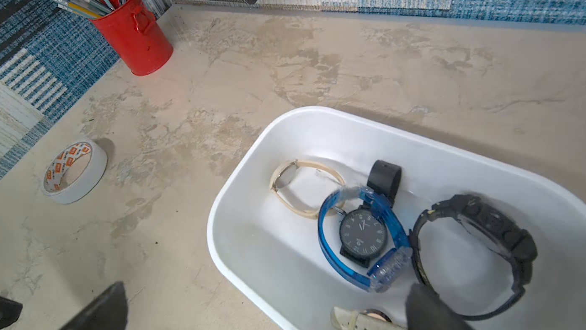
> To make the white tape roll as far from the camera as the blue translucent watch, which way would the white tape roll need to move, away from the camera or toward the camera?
Toward the camera.
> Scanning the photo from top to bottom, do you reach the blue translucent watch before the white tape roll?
No.
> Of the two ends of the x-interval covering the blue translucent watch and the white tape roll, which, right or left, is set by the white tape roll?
Left.
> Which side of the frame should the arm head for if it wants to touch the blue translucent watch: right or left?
Right.
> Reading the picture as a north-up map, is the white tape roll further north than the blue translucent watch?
Yes.
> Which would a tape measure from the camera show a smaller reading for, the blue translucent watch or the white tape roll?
The blue translucent watch.
